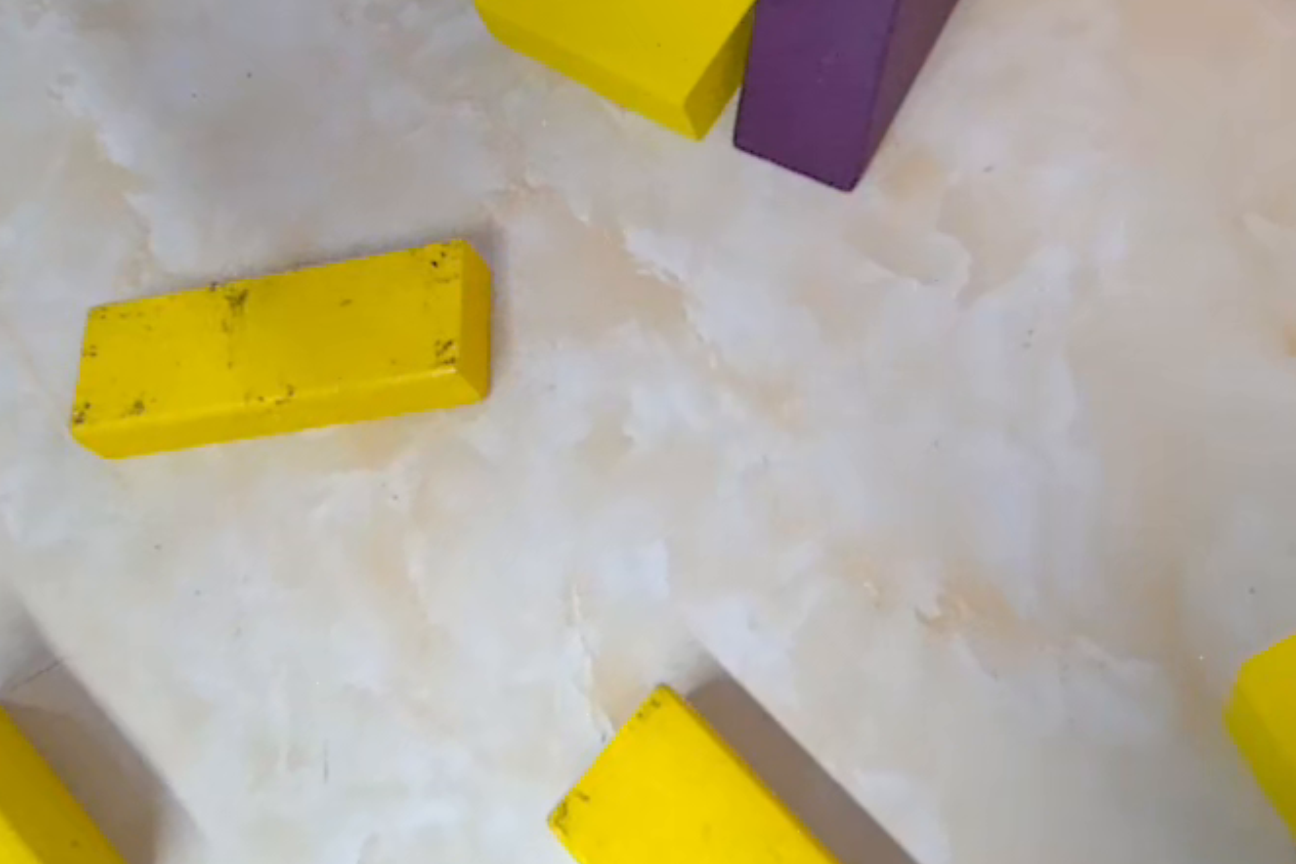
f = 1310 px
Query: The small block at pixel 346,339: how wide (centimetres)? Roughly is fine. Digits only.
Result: 3
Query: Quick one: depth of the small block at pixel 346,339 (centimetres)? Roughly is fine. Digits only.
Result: 27
